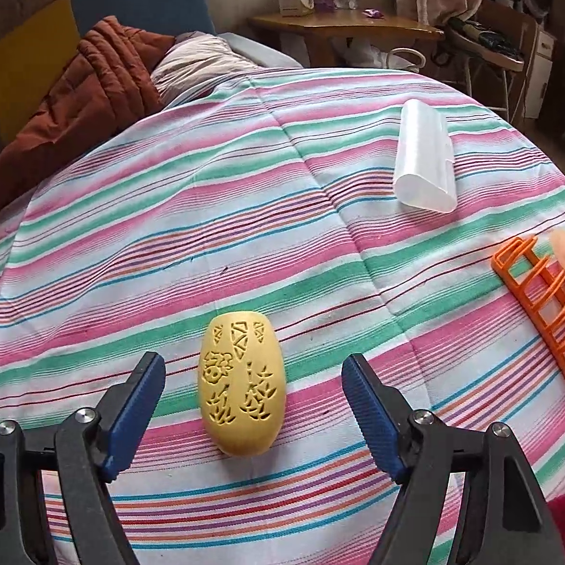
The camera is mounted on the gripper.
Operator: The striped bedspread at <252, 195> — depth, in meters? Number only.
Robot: 0.230
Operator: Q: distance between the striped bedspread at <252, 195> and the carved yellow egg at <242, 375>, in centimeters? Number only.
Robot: 15.0
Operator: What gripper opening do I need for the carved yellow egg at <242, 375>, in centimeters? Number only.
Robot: 4.0
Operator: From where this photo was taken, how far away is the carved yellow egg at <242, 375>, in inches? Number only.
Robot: 5.0
